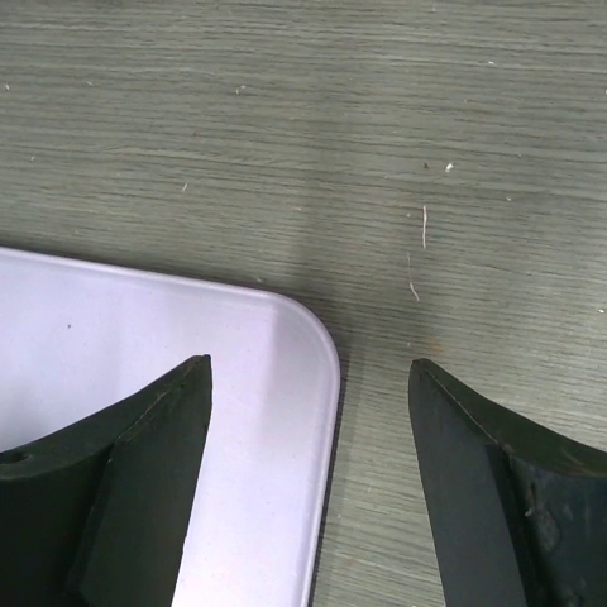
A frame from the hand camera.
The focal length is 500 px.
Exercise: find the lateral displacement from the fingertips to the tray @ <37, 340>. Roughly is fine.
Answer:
Approximately 13 centimetres left.
